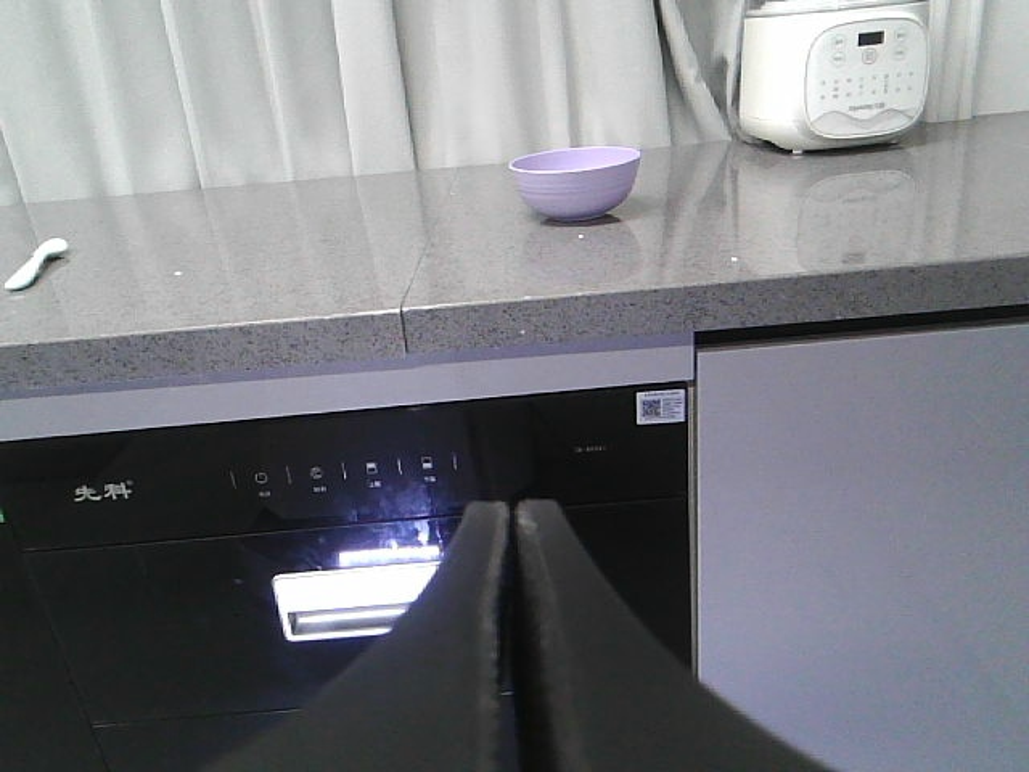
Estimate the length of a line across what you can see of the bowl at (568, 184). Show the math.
Real size: about 11.1 cm
Edges: (520, 190), (634, 178)
Size in the image = sqrt((634 - 520)^2 + (190 - 178)^2) = 115 px
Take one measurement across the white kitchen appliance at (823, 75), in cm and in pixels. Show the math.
Real size: about 22.7 cm
Edges: (740, 75), (928, 75)
Size in the image = 928 - 740 = 188 px
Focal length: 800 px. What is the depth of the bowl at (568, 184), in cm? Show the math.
Depth = focal length * real size / size in the image = 800 * 11.1 / 115 = 77.2 cm
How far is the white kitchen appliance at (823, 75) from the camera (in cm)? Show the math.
Depth = focal length * real size / size in the image = 800 * 22.7 / 188 = 96.6 cm
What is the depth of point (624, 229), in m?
0.766
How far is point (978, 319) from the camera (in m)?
0.623
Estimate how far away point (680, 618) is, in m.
0.746
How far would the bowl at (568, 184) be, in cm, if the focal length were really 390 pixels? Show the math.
Depth = focal length * real size / size in the image = 390 * 11.1 / 115 = 37.6 cm
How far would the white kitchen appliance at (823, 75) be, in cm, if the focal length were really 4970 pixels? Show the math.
Depth = focal length * real size / size in the image = 4970 * 22.7 / 188 = 600.1 cm
